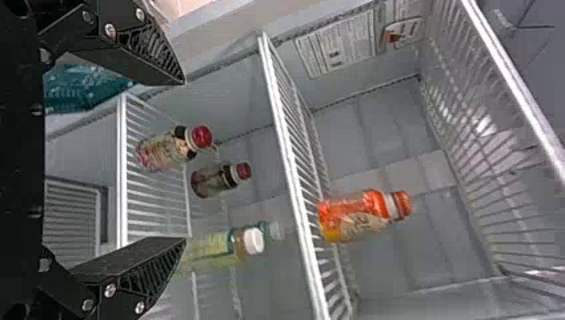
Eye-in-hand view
Query: Compute the norm of the vector from the surface at (167,186) to the surface at (525,108). Tell me briefly.
Result: It comes to 58.2 cm.
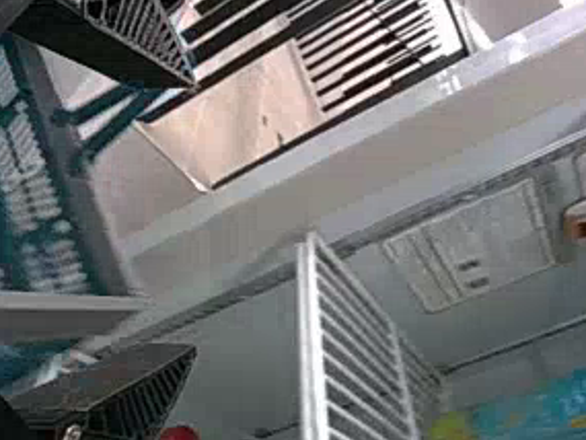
Query: Compute the norm of the vector from the surface at (282,128) to the surface at (381,177). Tell me briefly.
Result: It comes to 204.4 cm.
